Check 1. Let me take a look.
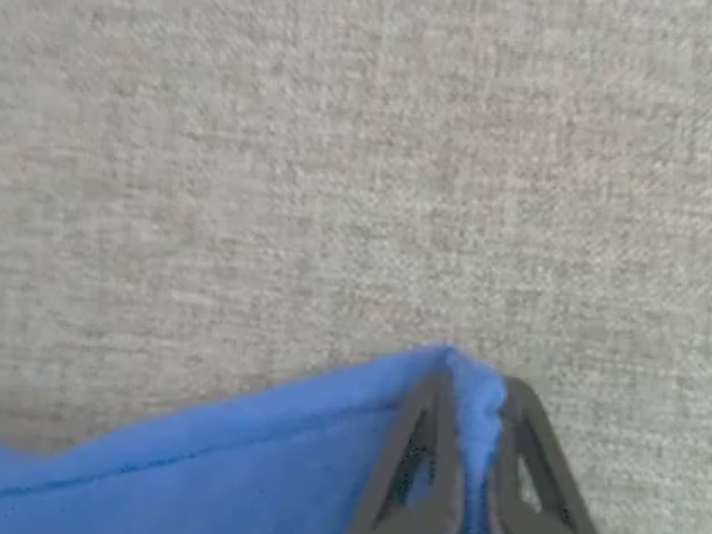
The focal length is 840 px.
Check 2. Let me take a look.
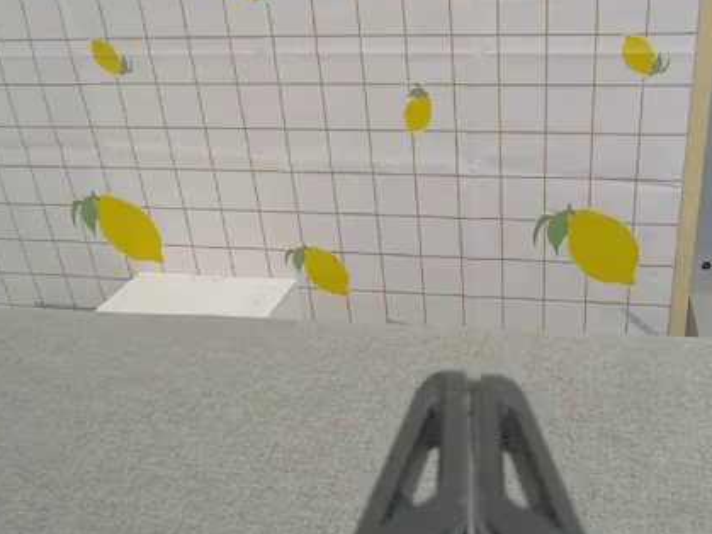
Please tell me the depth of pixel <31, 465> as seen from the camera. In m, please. 0.384
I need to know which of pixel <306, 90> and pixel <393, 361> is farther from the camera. pixel <306, 90>
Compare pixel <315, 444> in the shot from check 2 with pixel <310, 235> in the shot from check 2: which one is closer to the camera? pixel <315, 444> in the shot from check 2
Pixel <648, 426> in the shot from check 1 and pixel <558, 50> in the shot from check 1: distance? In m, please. 0.048
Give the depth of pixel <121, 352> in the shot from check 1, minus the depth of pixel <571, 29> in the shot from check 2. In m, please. -0.740
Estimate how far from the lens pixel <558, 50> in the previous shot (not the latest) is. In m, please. 0.105
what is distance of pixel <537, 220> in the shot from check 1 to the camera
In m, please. 0.102
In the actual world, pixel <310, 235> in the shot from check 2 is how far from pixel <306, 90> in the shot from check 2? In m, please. 0.176
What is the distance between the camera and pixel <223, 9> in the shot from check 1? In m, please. 0.110
